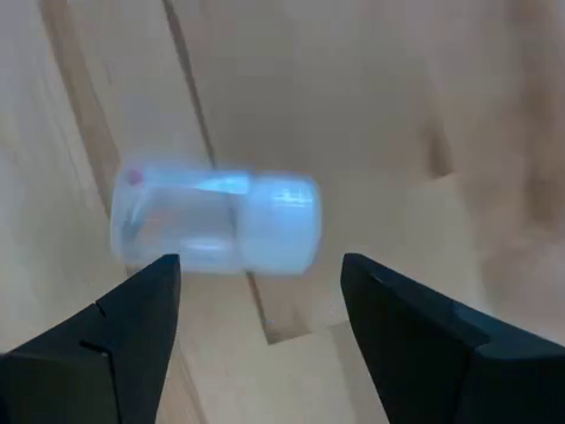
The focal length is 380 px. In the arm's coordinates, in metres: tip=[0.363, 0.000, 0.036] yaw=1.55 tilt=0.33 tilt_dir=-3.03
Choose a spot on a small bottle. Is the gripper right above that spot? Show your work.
Small bottle: at (232, 218)
Spot straight below the gripper: (267, 256)
Error right in the image ≈ -0.013 m
Error up in the image ≈ 0.015 m
Image right, in the arm's axes = (cos(yaw), sin(yaw)) = (cos(1.55), sin(1.55)) = (0.021, 1.000)
Image up, in the arm's axes = (-sin(yaw), cos(yaw)) = (-1.000, 0.021)
Move = error right × image right + error up × image up = -0.013 × (0.021, 1.000) + 0.015 × (-1.000, 0.021) = (-0.015, -0.013) m
Target = tip + move = (0.363, 0.000) + (-0.015, -0.013) = (0.348, -0.013) m
Length of the move = √((-0.015)² + (-0.013)²) = 0.01985 m
Lined up (within 0.02 m)? 0.01985 < 0.02, so yes
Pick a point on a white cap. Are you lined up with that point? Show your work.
White cap: at (279, 213)
Spot straight below the gripper: (267, 256)
Error right in the image ≈ 0.005 m
Error up in the image ≈ 0.016 m
Image right, in the arm's axes = (cos(yaw), sin(yaw)) = (cos(1.55), sin(1.55)) = (0.021, 1.000)
Image up, in the arm's axes = (-sin(yaw), cos(yaw)) = (-1.000, 0.021)
Move = error right × image right + error up × image up = 0.005 × (0.021, 1.000) + 0.016 × (-1.000, 0.021) = (-0.016, 0.005) m
Target = tip + move = (0.363, 0.000) + (-0.016, 0.005) = (0.347, 0.005) m
Length of the move = √((-0.016)² + 0.005²) = 0.017 m
Lined up (within 0.02 m)? 0.017 < 0.02, so yes
